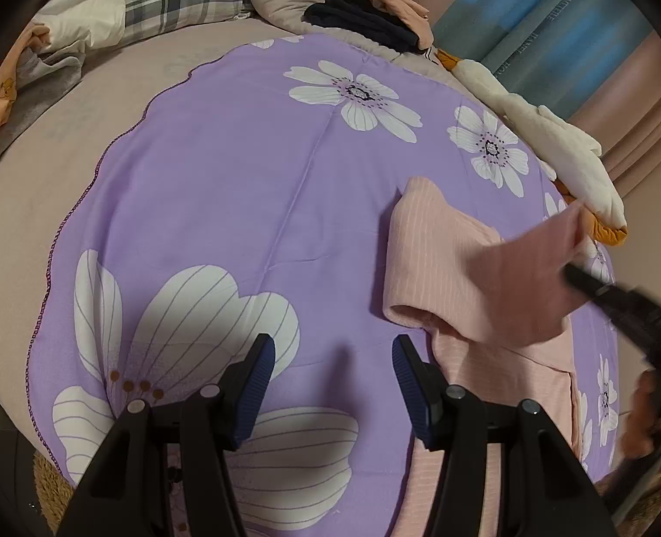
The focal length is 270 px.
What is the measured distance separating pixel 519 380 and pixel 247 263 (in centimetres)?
28.7

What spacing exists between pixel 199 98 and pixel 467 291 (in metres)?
0.329

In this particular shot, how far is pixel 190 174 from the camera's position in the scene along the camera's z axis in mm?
177

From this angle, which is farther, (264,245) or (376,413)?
(264,245)

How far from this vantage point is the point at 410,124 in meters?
0.386

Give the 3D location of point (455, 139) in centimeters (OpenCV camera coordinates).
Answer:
(24.7, -25.9, 44.6)

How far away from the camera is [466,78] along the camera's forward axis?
24.53 inches

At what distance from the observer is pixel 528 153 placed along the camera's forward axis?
1.597 ft

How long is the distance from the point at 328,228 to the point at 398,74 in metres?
0.495

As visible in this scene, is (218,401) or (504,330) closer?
(218,401)

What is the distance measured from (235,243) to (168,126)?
0.485 feet

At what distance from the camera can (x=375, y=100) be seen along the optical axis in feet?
1.246

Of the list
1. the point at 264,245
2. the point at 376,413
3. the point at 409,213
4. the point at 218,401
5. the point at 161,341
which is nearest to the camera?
the point at 218,401

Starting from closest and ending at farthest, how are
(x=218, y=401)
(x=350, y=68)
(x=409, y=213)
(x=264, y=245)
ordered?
(x=218, y=401) < (x=264, y=245) < (x=409, y=213) < (x=350, y=68)

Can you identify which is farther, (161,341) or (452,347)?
(452,347)

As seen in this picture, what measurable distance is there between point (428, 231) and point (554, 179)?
2.292 feet

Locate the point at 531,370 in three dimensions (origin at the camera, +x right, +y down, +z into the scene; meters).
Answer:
(0.236, 0.120, 0.230)

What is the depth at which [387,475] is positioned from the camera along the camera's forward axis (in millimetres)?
130

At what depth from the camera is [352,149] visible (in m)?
0.273

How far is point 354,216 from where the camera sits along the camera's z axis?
225mm

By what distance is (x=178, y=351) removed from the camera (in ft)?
0.394

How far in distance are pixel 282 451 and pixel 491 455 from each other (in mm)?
182

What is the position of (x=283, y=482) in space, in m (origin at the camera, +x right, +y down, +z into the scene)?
(-0.026, 0.115, 0.108)
